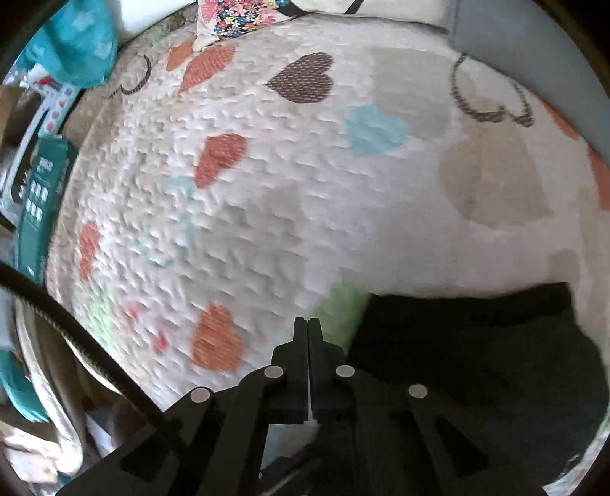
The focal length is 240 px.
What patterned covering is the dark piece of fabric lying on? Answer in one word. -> Quilt
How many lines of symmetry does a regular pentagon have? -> A regular pentagon has five lines of symmetry.
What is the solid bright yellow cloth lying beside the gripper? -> The cloth beside the gripper is black, not bright yellow.
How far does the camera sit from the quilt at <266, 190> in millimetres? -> 182 millimetres
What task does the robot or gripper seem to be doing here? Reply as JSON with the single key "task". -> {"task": "handling a dark cloth on a bed"}
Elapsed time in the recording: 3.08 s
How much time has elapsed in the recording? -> 3.08 seconds
